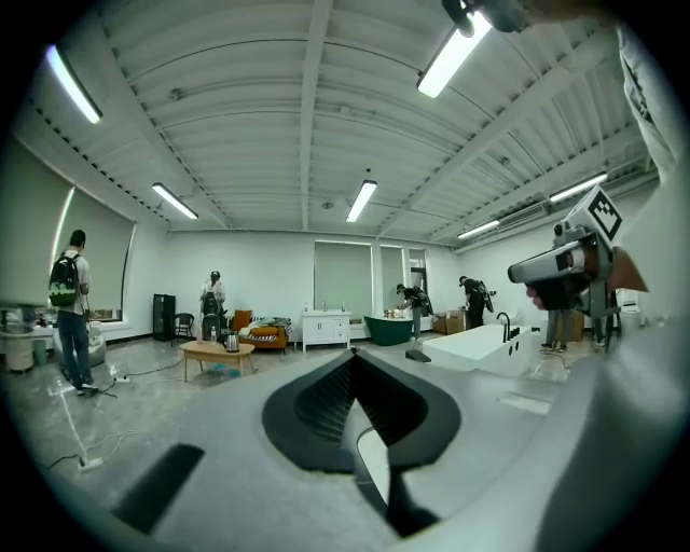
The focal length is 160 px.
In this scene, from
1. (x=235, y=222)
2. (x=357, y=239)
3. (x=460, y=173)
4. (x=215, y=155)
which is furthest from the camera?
(x=357, y=239)

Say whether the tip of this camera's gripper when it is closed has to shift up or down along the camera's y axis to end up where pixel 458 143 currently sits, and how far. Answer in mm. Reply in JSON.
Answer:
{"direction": "up", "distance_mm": 1701}

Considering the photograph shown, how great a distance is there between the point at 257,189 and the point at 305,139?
1492 mm

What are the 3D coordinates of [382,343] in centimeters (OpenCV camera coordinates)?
(73.9, 154.1, 340.8)

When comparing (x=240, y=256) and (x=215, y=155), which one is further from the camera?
(x=240, y=256)

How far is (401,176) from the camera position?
225.3 cm

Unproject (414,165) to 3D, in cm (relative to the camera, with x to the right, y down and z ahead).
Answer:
(94.8, -157.0, 200.6)

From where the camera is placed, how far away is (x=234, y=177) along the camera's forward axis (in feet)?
6.591

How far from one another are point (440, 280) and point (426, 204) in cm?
273.9

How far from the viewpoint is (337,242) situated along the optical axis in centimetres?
424.6

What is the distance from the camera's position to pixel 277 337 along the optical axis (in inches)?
111.98

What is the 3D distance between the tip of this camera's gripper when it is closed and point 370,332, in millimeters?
3737

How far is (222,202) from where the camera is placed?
2.579 meters

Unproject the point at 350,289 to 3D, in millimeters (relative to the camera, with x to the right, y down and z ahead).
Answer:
(56, 400, 4163)

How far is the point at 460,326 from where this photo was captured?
3452 mm

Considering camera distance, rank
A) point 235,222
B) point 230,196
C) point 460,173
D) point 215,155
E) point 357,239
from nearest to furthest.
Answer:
point 215,155, point 460,173, point 230,196, point 235,222, point 357,239

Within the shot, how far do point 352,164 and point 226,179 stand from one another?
1.978 metres

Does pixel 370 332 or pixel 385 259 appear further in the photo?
pixel 385 259

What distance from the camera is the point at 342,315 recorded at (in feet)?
11.105

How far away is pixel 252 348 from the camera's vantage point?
1.812 m

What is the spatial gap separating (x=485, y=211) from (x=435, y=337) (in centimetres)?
321.7

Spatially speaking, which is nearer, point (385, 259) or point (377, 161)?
point (377, 161)

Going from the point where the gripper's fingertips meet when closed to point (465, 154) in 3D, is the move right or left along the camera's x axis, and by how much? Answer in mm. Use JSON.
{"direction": "right", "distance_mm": 1476}

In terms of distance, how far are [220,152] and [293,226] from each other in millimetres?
2288

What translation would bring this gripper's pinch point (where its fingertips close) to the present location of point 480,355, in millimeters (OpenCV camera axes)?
(1124, 649, 982)

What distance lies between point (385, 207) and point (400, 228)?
3.878 feet

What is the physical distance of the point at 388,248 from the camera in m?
4.626
